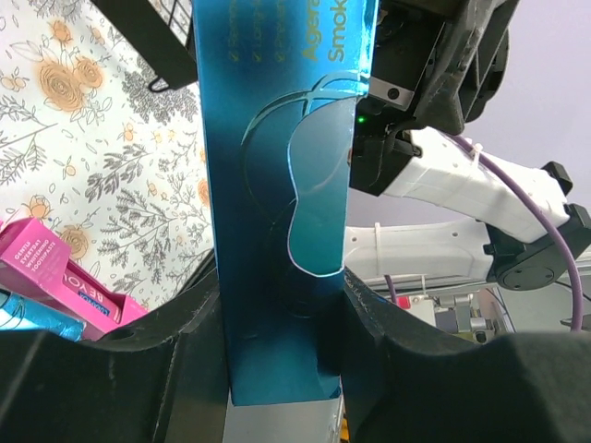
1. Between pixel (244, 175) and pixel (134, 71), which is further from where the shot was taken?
pixel (134, 71)
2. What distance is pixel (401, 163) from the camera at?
Looks like 309 mm.
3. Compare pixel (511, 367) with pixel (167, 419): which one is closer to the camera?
That would be pixel (511, 367).
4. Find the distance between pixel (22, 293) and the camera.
Roughly 246 mm.
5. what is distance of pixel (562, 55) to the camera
Its depth is about 591 mm.
